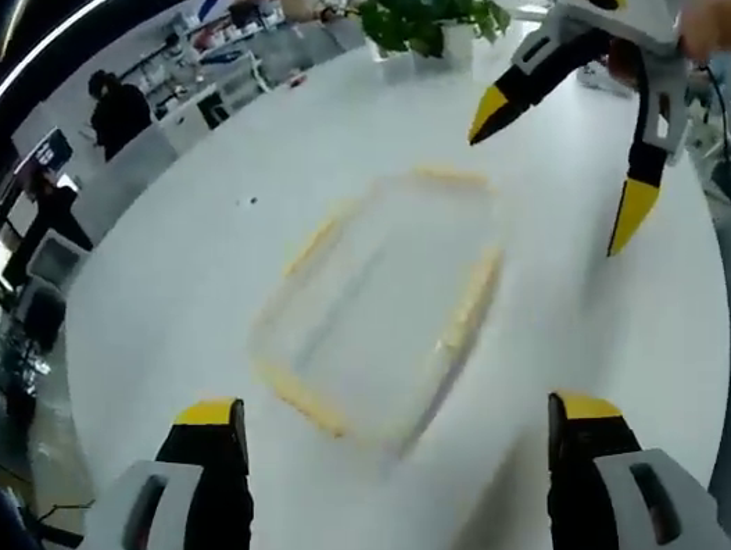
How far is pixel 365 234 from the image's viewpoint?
0.940 feet

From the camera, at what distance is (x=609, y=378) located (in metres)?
0.14

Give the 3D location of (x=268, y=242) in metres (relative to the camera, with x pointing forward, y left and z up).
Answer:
(0.324, 0.112, 0.036)

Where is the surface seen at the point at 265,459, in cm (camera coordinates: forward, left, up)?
(18.2, 7.9, -13.8)

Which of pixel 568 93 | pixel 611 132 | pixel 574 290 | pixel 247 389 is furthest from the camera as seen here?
pixel 568 93

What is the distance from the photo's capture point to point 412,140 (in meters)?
0.37

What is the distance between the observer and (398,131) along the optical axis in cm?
39.9

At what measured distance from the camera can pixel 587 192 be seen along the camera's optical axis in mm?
238

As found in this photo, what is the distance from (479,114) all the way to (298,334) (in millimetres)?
224

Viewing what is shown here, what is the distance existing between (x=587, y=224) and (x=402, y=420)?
23.7 centimetres

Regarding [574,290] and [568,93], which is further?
[568,93]

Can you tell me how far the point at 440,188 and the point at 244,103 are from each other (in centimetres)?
293.7

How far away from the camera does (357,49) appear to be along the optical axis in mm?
1024

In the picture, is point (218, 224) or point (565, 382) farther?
point (218, 224)

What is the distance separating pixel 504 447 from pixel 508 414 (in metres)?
0.02

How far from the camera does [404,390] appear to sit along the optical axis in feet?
0.61

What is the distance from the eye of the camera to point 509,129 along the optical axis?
1.103ft

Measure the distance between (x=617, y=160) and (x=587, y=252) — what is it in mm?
188

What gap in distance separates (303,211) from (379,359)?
0.21 m

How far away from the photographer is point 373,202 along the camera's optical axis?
12.28 inches

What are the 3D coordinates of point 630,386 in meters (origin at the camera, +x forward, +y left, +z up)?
(0.131, -0.181, -0.082)

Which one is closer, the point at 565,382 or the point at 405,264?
the point at 565,382

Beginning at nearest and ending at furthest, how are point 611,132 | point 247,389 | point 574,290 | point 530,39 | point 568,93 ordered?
1. point 530,39
2. point 574,290
3. point 247,389
4. point 611,132
5. point 568,93
